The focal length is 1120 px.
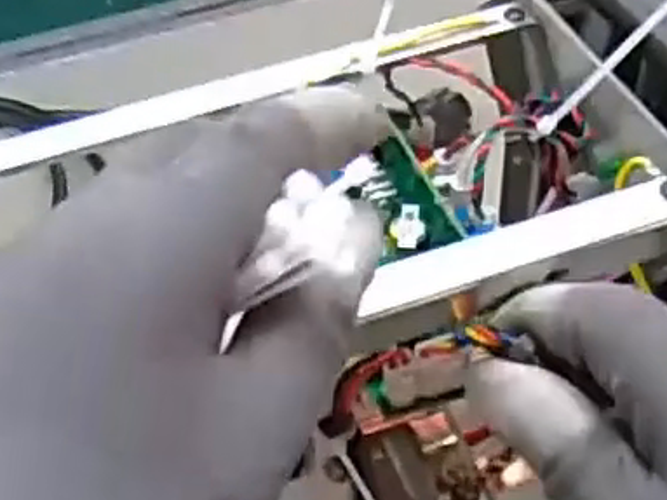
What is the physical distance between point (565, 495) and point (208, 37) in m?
0.56

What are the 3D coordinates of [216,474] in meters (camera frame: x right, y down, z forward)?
(-0.022, 0.043, 0.216)

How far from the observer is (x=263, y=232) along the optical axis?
0.23 metres

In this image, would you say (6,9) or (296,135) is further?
(6,9)

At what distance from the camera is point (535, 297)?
0.30 metres

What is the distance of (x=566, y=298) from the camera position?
11.70 inches

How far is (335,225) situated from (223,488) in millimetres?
58

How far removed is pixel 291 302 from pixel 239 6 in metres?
0.61

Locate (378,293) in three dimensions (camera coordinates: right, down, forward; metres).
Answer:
(0.012, 0.012, 0.311)

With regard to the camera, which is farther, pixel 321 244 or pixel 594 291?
pixel 594 291

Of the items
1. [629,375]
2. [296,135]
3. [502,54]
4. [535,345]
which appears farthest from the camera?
[502,54]

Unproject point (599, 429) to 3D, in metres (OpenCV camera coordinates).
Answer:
(0.067, 0.045, 0.287)

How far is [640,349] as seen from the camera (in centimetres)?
27.0

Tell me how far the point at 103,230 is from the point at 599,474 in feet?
0.46

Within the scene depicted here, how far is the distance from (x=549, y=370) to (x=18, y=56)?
0.57m

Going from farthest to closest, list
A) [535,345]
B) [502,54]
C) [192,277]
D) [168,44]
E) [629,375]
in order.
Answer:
1. [168,44]
2. [502,54]
3. [535,345]
4. [629,375]
5. [192,277]

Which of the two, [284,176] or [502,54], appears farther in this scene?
[502,54]

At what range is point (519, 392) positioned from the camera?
11.66 inches

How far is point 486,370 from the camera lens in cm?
30.1

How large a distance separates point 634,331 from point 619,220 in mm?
58

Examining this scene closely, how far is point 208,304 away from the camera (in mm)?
224

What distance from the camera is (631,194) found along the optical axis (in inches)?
12.85

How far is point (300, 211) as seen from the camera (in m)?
0.23
